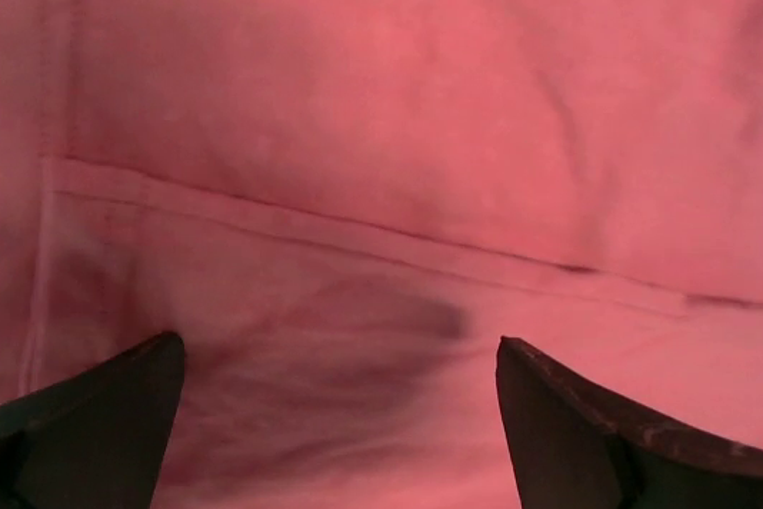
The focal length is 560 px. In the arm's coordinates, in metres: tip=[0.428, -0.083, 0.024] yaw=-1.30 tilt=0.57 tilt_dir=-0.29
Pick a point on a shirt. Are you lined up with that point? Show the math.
Shirt: at (410, 80)
Spot straight below the gripper: (324, 328)
Offset right in the image ≈ 0.024 m
Offset up in the image ≈ 0.066 m
Image right, in the arm's axes = (cos(yaw), sin(yaw)) = (cos(-1.30), sin(-1.30)) = (0.267, -0.964)
Image up, in the arm's axes = (-sin(yaw), cos(yaw)) = (0.964, 0.267)
Move = offset right * image right + offset up * image up = 0.024 * (0.267, -0.964) + 0.066 * (0.964, 0.267) = (0.070, -0.006) m
New position = tip + move = (0.428, -0.083) + (0.070, -0.006) = (0.498, -0.089) m
Length of the move = sqrt(0.070^2 + (-0.006)^2) = 0.070 m
Lined up (within 0.02 m)? 0.070 >= 0.02, so no
